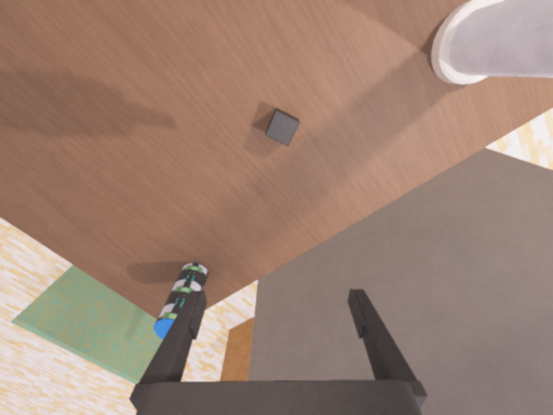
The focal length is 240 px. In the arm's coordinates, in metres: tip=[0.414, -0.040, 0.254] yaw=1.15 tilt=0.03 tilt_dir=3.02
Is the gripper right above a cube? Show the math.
Cube: pixel (282, 126)
Where the gripper would land: (277, 161)
Offset right in the image ~ 0.007 m
Offset up in the image ~ 0.058 m
Image right, in the arm's axes = (cos(yaw), sin(yaw)) = (cos(1.15), sin(1.15)) = (0.408, 0.913)
Image up, in the arm's axes = (-sin(yaw), cos(yaw)) = (-0.913, 0.408)
Move = offset right * image right + offset up * image up = 0.007 * (0.408, 0.913) + 0.058 * (-0.913, 0.408) = (-0.050, 0.030) m
Goal = tip + move = (0.414, -0.040) + (-0.050, 0.030) = (0.364, -0.010) m
Length of the move = sqrt((-0.050)**2 + 0.030**2) = 0.058 m
Lined up (within 0.02 m)? 0.058 >= 0.02, so no
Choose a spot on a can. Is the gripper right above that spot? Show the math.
Can: pixel (184, 284)
Where the gripper would land: (277, 161)
Offset right in the image ~ -0.166 m
Offset up in the image ~ -0.206 m
Image right, in the arm's axes = (cos(yaw), sin(yaw)) = (cos(1.15), sin(1.15)) = (0.408, 0.913)
Image up, in the arm's axes = (-sin(yaw), cos(yaw)) = (-0.913, 0.408)
Move = offset right * image right + offset up * image up = -0.166 * (0.408, 0.913) + (-0.206) * (-0.913, 0.408) = (0.120, -0.236) m
Goal = tip + move = (0.414, -0.040) + (0.120, -0.236) = (0.534, -0.276) m
Length of the move = sqrt(0.120**2 + (-0.236)**2) = 0.265 m
Lined up (within 0.02 m)? 0.265 >= 0.02, so no
